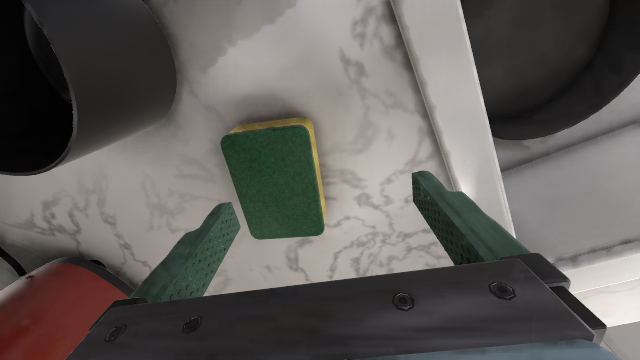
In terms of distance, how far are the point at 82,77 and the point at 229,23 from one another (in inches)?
3.69

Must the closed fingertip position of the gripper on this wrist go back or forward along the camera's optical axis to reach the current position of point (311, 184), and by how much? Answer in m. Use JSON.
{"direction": "forward", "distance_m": 0.031}

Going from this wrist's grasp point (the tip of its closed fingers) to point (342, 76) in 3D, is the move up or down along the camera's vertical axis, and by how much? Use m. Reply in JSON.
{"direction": "up", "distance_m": 0.088}

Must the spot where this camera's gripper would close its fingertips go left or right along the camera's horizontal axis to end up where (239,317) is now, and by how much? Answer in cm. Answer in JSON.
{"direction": "left", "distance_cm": 2.0}

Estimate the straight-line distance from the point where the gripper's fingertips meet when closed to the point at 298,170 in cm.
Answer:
3.7

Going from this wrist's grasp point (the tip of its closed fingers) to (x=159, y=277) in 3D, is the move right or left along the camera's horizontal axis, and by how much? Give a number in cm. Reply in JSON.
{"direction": "left", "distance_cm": 6.5}

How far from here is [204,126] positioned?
0.662 ft

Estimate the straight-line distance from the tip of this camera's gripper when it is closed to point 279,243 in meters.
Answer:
0.123

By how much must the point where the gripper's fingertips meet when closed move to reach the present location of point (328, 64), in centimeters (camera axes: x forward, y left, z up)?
(2.2, -0.5, 9.6)

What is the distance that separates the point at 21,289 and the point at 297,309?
34.7 centimetres

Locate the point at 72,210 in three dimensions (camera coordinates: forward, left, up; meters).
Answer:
(0.254, 0.258, -0.032)

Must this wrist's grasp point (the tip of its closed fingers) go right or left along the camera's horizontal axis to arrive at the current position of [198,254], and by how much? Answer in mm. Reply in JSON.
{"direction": "left", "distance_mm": 57}

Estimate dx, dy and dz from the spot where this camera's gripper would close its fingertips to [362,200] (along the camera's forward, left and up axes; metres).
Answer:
(0.071, -0.038, -0.005)

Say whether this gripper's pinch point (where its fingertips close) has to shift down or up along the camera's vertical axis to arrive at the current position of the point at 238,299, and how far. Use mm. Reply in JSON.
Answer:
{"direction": "down", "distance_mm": 18}

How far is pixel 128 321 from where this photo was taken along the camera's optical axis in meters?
0.064

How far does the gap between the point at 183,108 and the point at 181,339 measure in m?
0.186

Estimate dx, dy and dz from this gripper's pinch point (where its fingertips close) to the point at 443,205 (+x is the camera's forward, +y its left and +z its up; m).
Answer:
(-0.046, -0.053, 0.002)

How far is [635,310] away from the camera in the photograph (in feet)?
0.861

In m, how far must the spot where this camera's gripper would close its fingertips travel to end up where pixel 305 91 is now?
0.087

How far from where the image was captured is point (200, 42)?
0.568 feet
